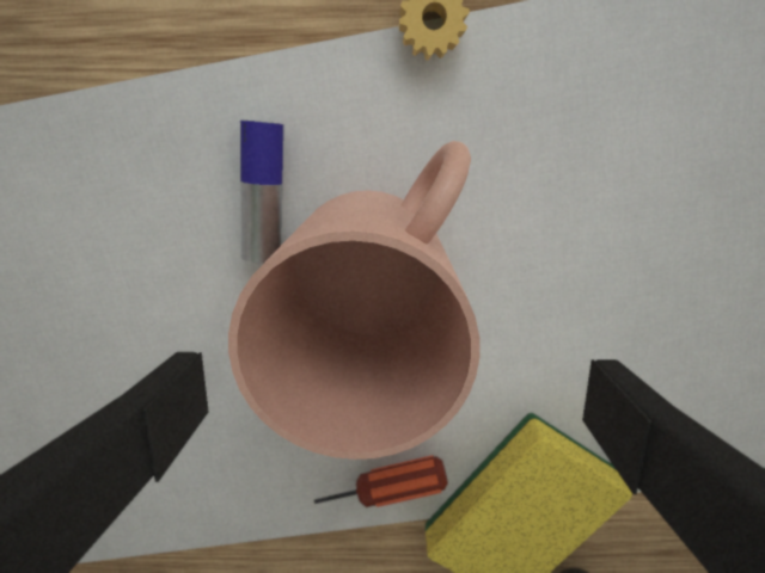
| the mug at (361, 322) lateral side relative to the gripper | left |
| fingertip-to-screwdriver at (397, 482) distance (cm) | 17.9 |
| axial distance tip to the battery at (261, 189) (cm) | 11.2 |
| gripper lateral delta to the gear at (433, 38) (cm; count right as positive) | 1.6 |
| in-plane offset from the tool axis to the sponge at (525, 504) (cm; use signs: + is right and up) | [8.0, -14.1] |
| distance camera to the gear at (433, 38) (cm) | 20.9 |
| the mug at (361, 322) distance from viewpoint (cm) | 26.7 |
